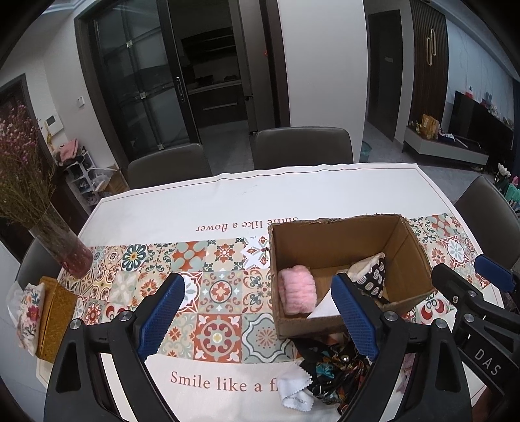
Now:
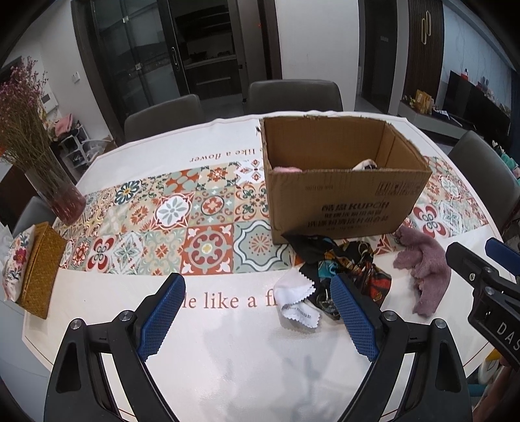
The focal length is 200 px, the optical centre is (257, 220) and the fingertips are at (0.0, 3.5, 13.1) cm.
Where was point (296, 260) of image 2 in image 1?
[298, 353]
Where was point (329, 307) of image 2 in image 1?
[321, 400]
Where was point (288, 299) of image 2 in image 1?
[288, 389]
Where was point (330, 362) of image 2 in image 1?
out of view
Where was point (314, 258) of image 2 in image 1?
[313, 359]
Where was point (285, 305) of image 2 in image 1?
[286, 397]
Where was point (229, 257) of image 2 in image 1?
[238, 348]
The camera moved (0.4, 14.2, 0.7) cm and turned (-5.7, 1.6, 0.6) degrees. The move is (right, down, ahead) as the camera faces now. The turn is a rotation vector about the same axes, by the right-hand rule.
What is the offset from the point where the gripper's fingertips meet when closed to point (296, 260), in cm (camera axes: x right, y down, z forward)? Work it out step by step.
In image 1: (298, 353)
Lens distortion: too large to triangulate
Depth by eye ≈ 31.0 cm
Right of the camera = (x - centre x) · depth / focal length = (296 - 257) · 31.0 / 200 = 6.0 cm
Down from the camera = (y - centre y) · depth / focal length = (260 - 220) · 31.0 / 200 = 6.2 cm
From the fingertips = (right, down, depth) - fingertips = (6.0, 6.2, 31.0) - (0.0, 3.5, 13.1) = (6.0, 2.7, 17.9) cm
If I closed now, would that point be between the fingertips? no
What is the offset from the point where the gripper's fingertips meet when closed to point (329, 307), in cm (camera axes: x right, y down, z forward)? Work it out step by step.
In image 1: (321, 400)
Lens distortion: too large to triangulate
Depth by eye ≈ 22.3 cm
Right of the camera ≈ 9.0 cm
Down from the camera ≈ 10.9 cm
From the fingertips = (right, down, depth) - fingertips = (9.0, 10.9, 22.3) - (0.0, 3.5, 13.1) = (9.0, 7.4, 9.2) cm
If I closed now, would that point be between the fingertips? no
